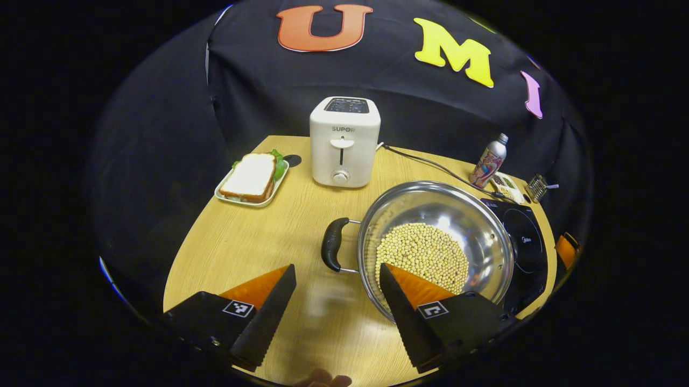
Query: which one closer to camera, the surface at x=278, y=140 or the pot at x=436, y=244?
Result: the pot at x=436, y=244
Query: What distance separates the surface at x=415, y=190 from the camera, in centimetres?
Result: 24.9 centimetres
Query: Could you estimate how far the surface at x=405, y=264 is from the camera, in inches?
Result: 8.8 inches
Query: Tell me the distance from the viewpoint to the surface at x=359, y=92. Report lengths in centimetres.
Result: 48.7 centimetres
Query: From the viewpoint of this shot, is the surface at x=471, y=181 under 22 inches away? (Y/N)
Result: Y
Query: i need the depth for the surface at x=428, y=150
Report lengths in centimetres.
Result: 60.9 centimetres
